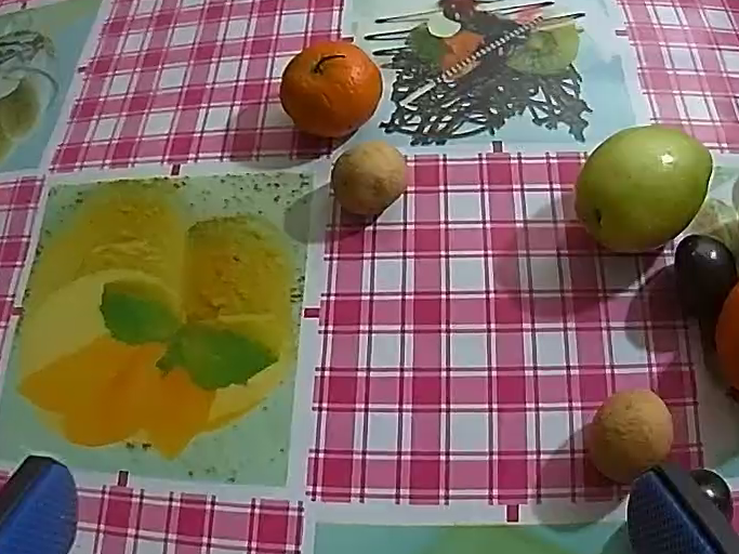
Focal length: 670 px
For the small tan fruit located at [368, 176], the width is 2.7 cm.
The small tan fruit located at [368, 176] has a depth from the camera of 21.6 cm.
